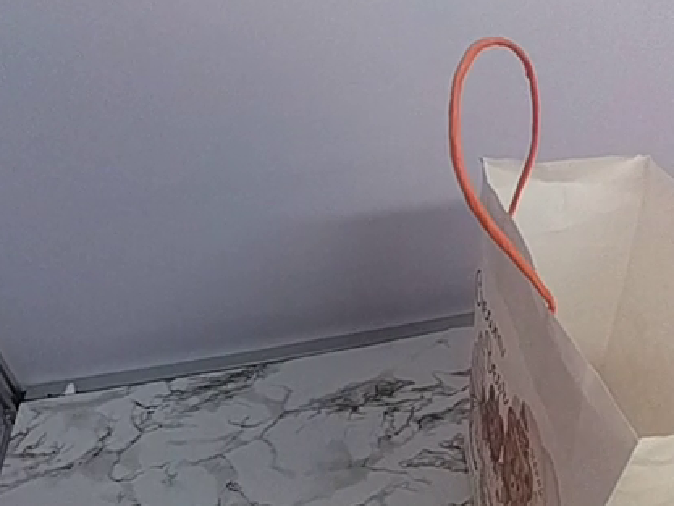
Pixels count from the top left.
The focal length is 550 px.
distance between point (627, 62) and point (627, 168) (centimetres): 26.8
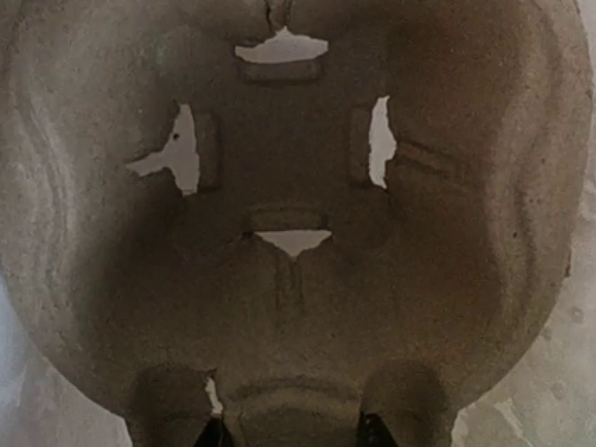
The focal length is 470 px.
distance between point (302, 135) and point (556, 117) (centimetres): 5.8
